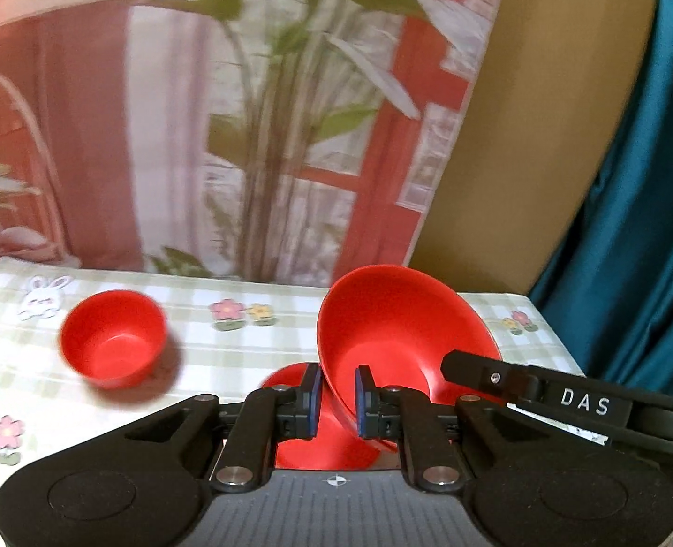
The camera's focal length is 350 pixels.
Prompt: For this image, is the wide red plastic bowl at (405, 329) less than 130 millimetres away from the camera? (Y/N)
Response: N.

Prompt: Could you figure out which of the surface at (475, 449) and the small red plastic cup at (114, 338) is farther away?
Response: The small red plastic cup at (114, 338).

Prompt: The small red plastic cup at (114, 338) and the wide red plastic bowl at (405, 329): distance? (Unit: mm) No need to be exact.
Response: ~278 millimetres.

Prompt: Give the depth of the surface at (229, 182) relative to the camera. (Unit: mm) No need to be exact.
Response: ~372 millimetres.

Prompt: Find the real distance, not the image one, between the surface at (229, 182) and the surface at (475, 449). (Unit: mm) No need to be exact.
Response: ~366 millimetres.

